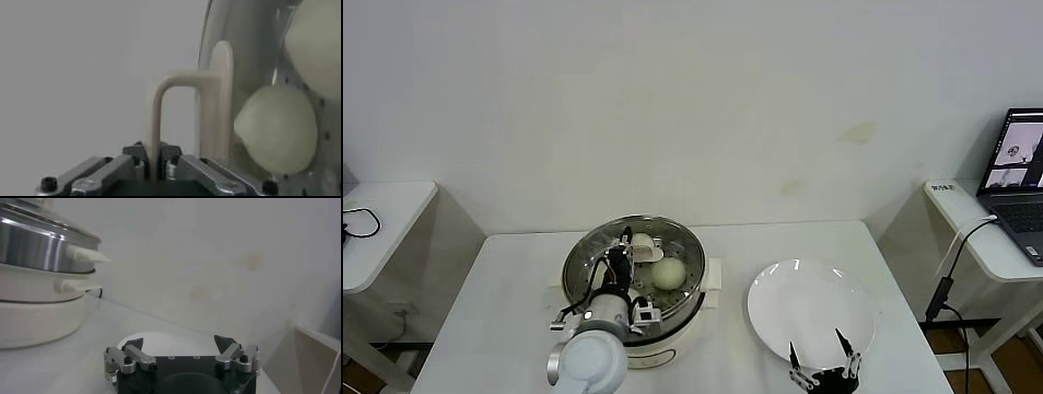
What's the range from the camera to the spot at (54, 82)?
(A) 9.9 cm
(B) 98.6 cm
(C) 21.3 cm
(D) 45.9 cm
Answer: (D)
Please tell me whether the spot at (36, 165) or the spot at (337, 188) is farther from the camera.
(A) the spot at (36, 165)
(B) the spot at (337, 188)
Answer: (A)
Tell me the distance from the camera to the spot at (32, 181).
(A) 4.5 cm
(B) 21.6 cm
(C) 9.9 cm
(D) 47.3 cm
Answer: (D)
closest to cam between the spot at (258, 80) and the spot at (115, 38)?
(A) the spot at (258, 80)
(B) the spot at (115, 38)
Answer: (A)
